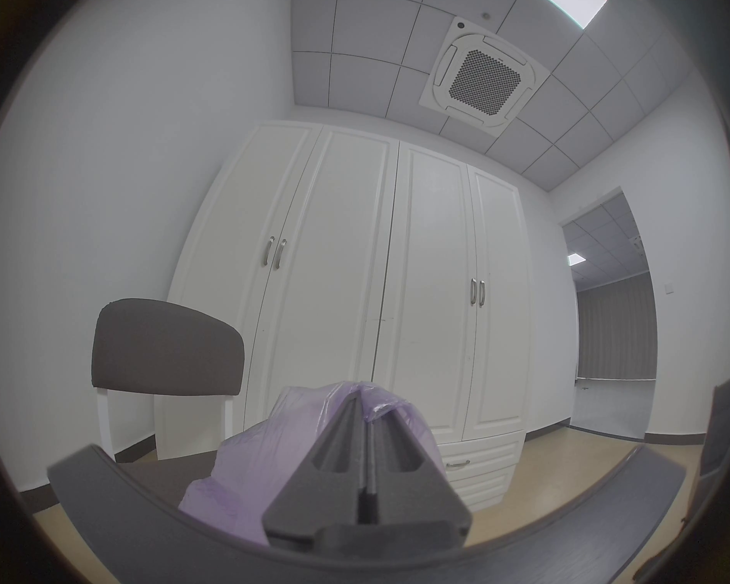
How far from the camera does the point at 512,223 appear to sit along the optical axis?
89.9 centimetres

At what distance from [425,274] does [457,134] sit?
2.043 metres

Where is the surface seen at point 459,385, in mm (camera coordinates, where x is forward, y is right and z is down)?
(670, 354, 351)

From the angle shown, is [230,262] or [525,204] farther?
[525,204]

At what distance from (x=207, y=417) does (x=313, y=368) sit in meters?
0.425

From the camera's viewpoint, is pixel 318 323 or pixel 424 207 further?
pixel 424 207

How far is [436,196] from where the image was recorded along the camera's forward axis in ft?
2.730

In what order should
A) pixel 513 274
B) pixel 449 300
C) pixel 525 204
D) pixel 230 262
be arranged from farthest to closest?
pixel 525 204 > pixel 513 274 > pixel 449 300 > pixel 230 262

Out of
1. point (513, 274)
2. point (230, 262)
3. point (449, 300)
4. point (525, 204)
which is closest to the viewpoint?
point (230, 262)

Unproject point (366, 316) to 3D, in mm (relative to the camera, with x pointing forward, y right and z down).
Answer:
(666, 5, 83)

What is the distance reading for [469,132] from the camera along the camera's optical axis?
162.4 centimetres

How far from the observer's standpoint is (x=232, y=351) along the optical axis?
471mm

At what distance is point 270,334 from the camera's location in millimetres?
603

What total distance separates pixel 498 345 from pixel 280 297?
2.855 ft

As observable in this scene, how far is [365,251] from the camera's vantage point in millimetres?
715

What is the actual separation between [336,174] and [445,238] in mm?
533

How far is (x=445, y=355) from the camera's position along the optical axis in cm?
68.4

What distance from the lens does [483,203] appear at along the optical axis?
2.902 feet

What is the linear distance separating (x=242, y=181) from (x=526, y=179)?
308.4cm

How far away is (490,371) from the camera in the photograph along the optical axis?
2.304 ft

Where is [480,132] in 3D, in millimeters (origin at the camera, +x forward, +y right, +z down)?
(1570, 1220, -1687)

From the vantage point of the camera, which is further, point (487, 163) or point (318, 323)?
point (487, 163)

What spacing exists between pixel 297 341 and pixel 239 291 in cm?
26.7
